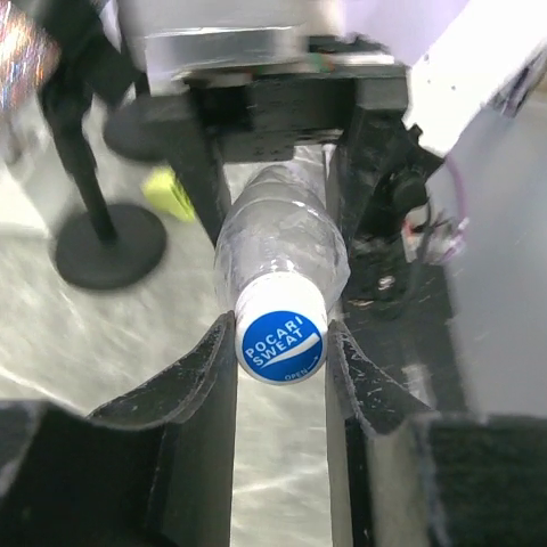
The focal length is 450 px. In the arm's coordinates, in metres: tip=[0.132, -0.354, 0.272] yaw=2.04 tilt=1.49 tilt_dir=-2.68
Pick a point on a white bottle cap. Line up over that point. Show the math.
White bottle cap: pixel (280, 313)
Where the gripper would land: (288, 329)
Gap right in the picture ≈ -0.004 m
Gap up in the picture ≈ -0.003 m
Picture right, in the arm's axes = (cos(yaw), sin(yaw)) = (cos(2.04), sin(2.04)) = (-0.452, 0.892)
Picture up, in the arm's axes = (-sin(yaw), cos(yaw)) = (-0.892, -0.452)
Move = gap right · picture right + gap up · picture up = -0.004 · (-0.452, 0.892) + (-0.003) · (-0.892, -0.452) = (0.004, -0.002) m
New position = tip + move = (0.132, -0.354) + (0.004, -0.002) = (0.136, -0.356) m
Distance to move = √(0.004² + (-0.002)²) = 0.004 m
Lined up already (within 0.02 m)? 0.004 < 0.02, so yes
